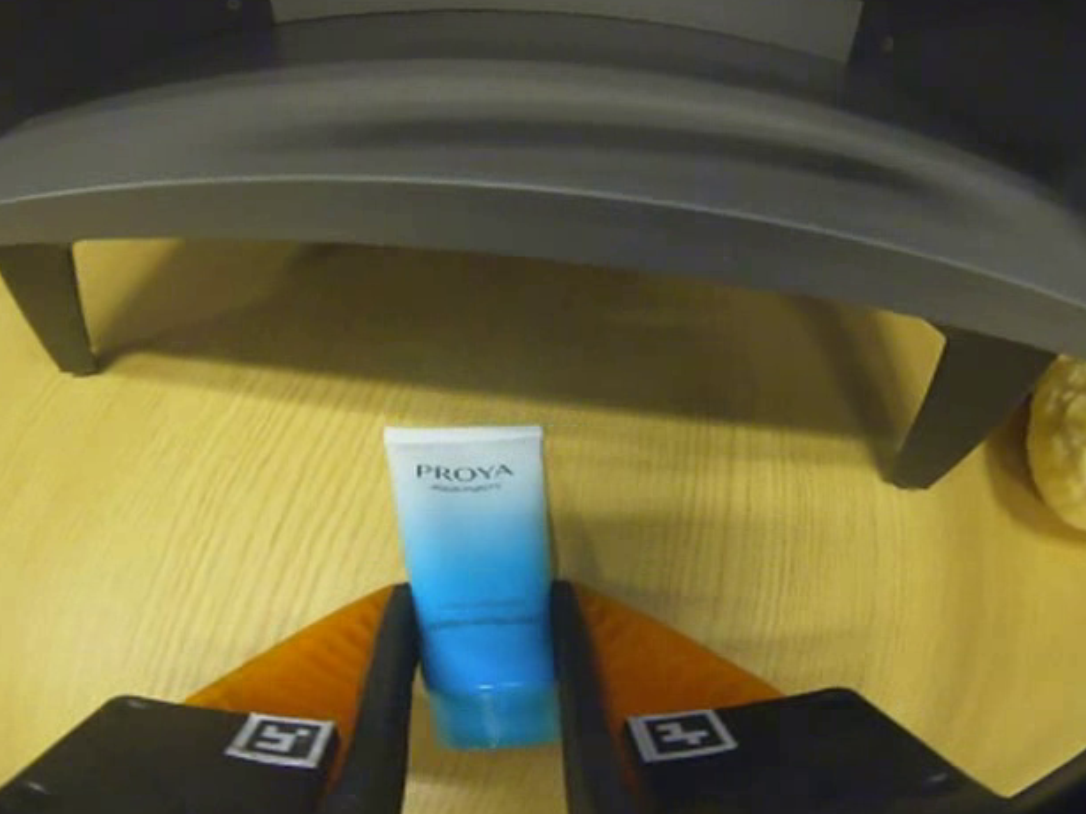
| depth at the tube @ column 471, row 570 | 12.7 centimeters. |
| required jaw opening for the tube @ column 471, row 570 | 3.4 centimeters. |
